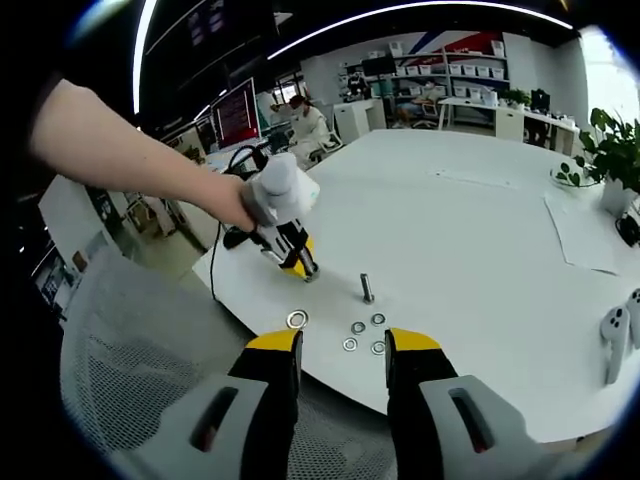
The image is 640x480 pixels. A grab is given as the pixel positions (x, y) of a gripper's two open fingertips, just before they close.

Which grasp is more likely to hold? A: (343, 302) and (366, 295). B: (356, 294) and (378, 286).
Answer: B

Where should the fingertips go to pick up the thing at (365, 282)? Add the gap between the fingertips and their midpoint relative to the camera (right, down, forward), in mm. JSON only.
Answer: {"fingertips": [[348, 295], [385, 283]], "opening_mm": 54, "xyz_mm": [45, 71, 287]}

